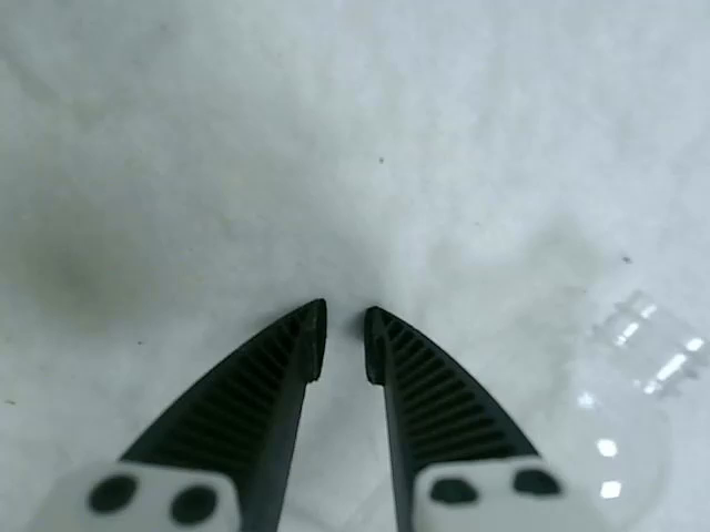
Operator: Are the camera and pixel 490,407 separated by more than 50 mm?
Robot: Yes.
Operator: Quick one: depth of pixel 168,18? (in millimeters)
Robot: 107 mm.
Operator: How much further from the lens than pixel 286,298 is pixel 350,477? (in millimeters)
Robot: 20 mm.
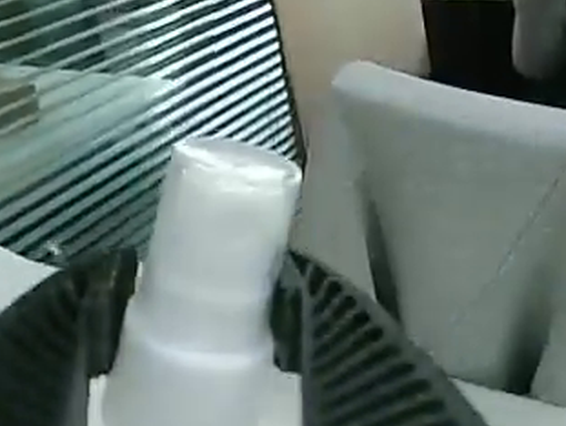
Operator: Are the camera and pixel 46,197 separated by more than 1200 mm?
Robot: No.
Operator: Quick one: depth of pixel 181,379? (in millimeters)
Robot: 126 mm.
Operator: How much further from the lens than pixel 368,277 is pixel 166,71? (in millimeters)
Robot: 535 mm.
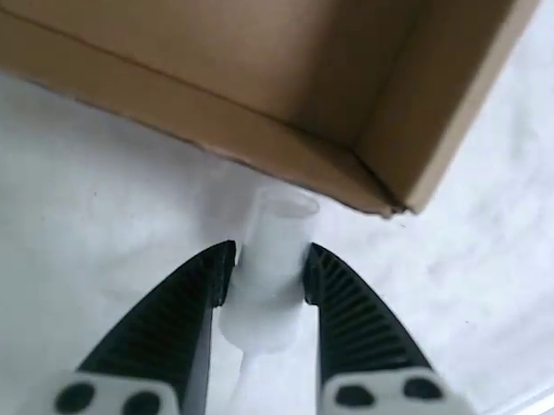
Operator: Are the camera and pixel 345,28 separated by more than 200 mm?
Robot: No.
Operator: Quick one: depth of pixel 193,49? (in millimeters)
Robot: 134 mm.
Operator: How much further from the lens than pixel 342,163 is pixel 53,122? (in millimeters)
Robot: 28 mm.
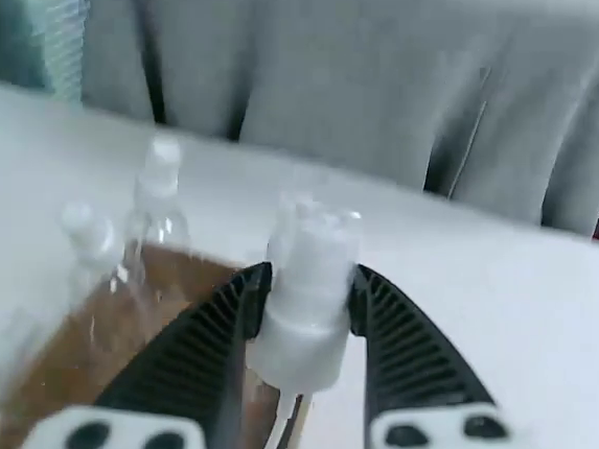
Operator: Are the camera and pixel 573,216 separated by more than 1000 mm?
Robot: No.
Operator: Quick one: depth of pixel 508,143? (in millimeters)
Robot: 445 mm.
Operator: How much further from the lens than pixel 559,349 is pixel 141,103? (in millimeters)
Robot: 150 mm.
